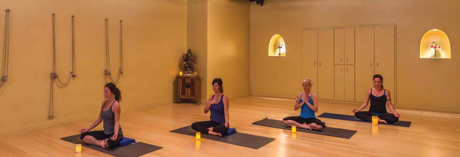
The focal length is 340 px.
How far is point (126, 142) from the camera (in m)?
3.85
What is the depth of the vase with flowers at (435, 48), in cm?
641.4
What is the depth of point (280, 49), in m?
8.30
